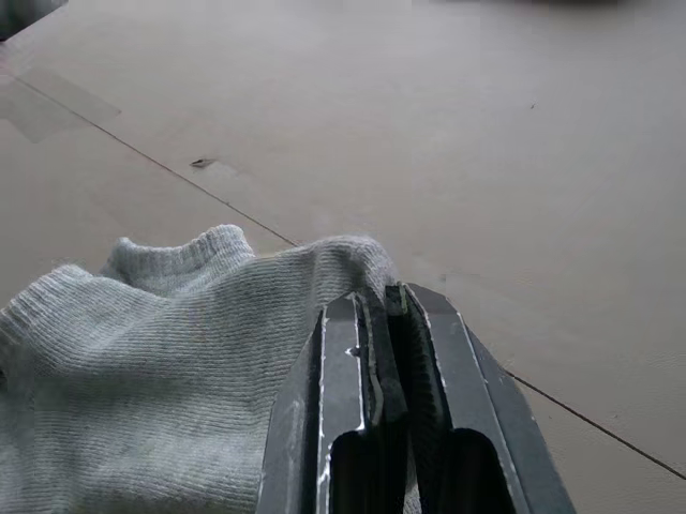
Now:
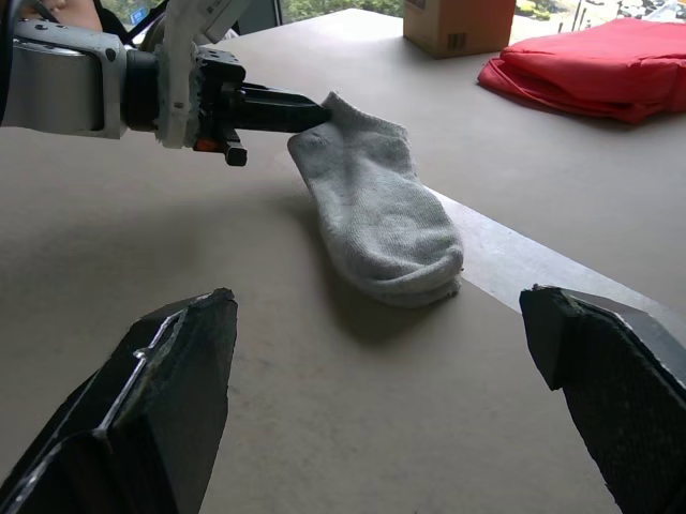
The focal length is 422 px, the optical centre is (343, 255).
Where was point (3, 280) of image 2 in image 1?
out of view
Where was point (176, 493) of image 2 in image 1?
on the gripper
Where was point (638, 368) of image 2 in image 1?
on the gripper
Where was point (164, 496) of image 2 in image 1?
on the gripper
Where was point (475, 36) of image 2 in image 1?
out of view
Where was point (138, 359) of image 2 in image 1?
on the gripper
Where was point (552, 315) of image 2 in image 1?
on the gripper
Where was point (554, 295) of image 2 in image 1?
on the gripper
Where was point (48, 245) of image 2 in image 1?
out of view
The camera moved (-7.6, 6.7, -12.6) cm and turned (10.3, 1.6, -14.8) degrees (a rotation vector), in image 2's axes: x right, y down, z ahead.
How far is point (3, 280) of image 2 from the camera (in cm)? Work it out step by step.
Match in image 1: out of view, so can't triangulate
Depth: about 27.3 cm
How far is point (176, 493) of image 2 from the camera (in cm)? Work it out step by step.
Match in image 1: it moves with the camera, so can't triangulate
Depth: about 6.4 cm
